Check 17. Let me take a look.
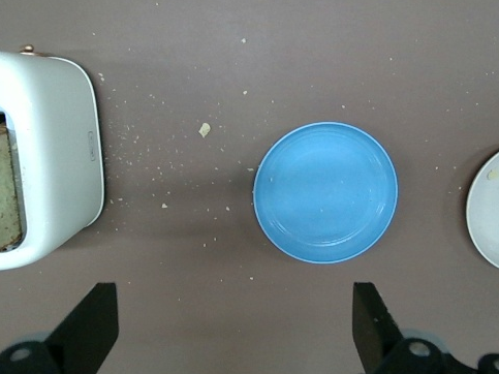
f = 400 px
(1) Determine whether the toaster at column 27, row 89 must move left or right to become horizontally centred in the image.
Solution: right
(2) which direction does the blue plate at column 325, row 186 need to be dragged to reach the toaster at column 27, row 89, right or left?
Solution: left
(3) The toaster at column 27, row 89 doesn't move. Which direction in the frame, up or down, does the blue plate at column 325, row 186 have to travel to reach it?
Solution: up
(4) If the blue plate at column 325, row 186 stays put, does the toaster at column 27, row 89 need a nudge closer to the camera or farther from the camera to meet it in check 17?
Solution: farther
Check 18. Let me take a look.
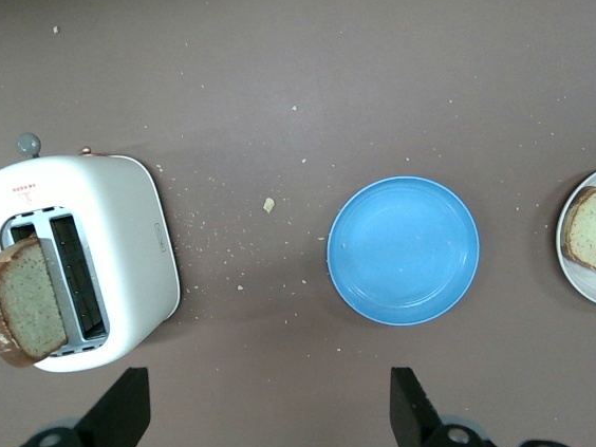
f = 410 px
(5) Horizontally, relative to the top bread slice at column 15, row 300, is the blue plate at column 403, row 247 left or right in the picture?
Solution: right
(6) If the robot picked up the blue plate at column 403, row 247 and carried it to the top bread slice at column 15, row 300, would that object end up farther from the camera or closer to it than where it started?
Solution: closer
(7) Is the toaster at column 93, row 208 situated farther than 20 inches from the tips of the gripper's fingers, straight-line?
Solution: nope
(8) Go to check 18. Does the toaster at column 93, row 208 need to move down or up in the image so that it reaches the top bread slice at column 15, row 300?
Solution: down
